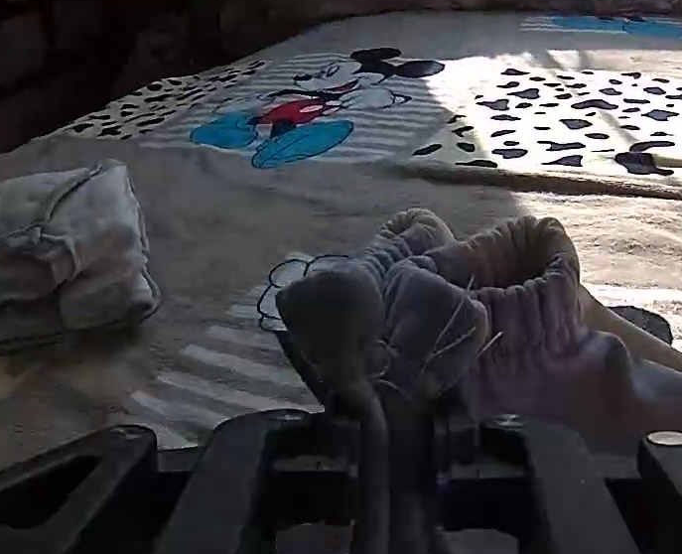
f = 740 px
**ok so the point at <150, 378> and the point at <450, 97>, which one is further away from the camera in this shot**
The farther one is the point at <450, 97>.

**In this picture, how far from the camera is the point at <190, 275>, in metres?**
Roughly 0.491m.

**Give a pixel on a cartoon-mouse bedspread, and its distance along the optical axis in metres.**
<602, 156>, 0.571m

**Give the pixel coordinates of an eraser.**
This photo doesn't show any eraser.

